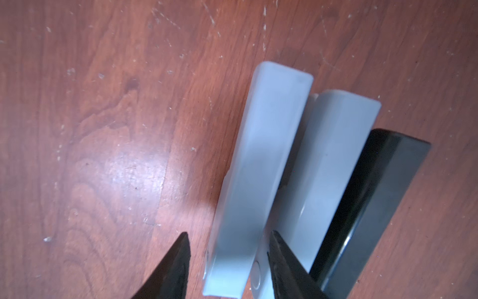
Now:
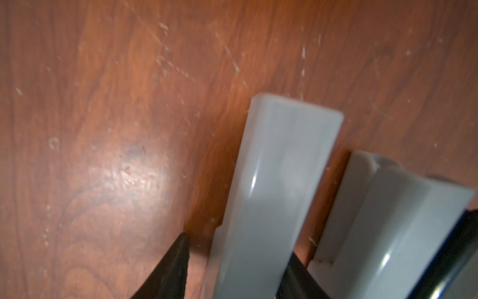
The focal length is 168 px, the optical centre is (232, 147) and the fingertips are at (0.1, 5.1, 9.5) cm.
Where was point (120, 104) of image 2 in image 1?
[123, 43]
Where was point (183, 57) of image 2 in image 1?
[171, 10]
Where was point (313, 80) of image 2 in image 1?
[273, 34]
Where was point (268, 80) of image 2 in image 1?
[237, 31]
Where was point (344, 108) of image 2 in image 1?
[300, 59]
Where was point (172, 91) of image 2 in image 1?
[162, 36]
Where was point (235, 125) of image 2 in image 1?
[211, 67]
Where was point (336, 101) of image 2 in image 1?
[293, 53]
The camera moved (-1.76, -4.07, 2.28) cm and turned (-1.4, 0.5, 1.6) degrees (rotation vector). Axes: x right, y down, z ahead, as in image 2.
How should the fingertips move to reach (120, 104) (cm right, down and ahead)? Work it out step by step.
Match in image 1: (123, 43)
Lens distortion: small, but non-square pixels can throw off triangulation
Depth ≈ 7.7 cm
Right of the camera ≈ -5.1 cm
Down from the camera ≈ -1.8 cm
Offset = (right, down, depth) - fingertips = (-5.1, -1.8, 7.7) - (0.1, 5.1, 9.5) = (-5.2, -6.9, -1.8) cm
Between the fingers? no
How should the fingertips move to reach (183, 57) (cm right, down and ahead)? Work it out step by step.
Match in image 1: (171, 10)
Lens distortion: small, but non-square pixels can throw off triangulation
Depth ≈ 7.6 cm
Right of the camera ≈ -2.2 cm
Down from the camera ≈ -3.8 cm
Offset = (right, down, depth) - fingertips = (-2.2, -3.8, 7.6) - (0.1, 5.1, 9.5) = (-2.3, -8.9, -1.9) cm
Between the fingers? no
